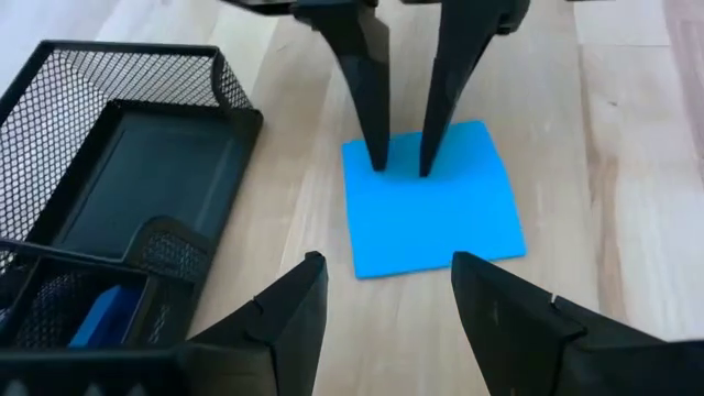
Prompt: 14 centimetres forward along the gripper axis — would that still leave it short of the matt blue paper notepad at <431, 200>?
A: Yes B: No
Response: B

Prompt: right of the claw: the matt blue paper notepad at <431, 200>?
A: Yes B: No
Response: A

